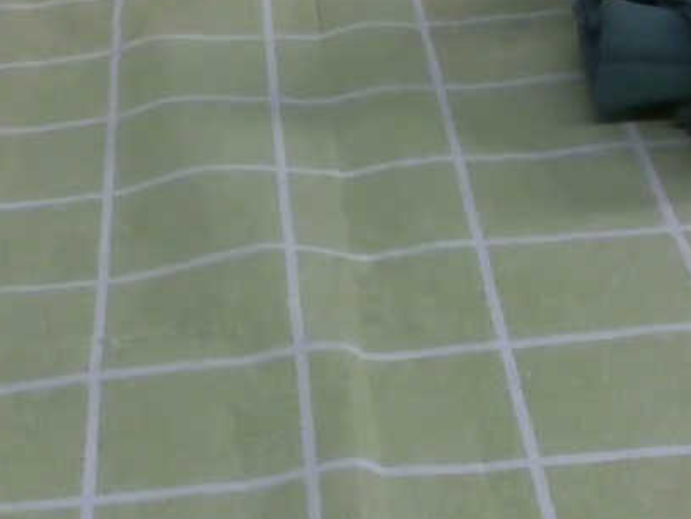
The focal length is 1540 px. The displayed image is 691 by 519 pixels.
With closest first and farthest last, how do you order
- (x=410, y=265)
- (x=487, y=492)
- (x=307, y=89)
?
(x=487, y=492) < (x=410, y=265) < (x=307, y=89)

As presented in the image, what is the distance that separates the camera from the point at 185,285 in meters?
0.372

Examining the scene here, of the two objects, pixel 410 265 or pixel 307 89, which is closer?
pixel 410 265

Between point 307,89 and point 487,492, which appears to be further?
point 307,89

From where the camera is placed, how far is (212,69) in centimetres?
45.7

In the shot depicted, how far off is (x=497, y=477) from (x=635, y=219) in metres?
0.098

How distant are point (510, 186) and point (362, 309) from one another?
0.062m

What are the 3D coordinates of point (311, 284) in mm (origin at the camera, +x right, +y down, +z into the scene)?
(-8, 6, 370)

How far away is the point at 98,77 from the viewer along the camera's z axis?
1.516 feet

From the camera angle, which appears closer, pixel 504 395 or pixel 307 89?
pixel 504 395

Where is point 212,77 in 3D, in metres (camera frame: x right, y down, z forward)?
(-0.039, -0.053, 0.453)

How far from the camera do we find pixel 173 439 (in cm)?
32.9

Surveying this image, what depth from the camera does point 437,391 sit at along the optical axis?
33.7cm

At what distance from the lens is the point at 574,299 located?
1.186 feet

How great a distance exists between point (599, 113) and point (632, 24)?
0.081ft

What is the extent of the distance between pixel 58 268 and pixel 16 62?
4.50 inches

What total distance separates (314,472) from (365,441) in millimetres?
14

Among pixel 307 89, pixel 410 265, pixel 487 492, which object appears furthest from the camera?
pixel 307 89

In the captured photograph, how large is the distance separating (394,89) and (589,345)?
0.125 metres

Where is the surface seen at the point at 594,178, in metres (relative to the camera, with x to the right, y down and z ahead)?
(0.064, -0.021, 0.401)

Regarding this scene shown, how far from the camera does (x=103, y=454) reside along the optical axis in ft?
1.070

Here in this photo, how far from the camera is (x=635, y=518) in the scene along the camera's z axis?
0.304 metres

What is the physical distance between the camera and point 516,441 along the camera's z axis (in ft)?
1.062
